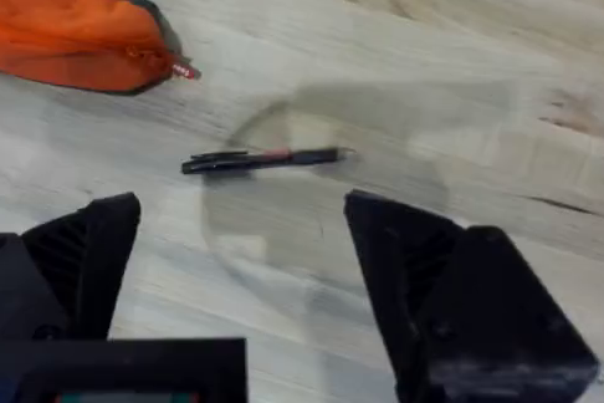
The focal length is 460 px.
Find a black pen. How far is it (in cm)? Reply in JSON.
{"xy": [229, 161], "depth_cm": 36.9}
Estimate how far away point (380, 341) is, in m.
0.386
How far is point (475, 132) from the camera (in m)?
0.357
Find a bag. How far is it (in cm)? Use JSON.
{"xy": [52, 29], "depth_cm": 29.7}
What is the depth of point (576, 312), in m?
0.367
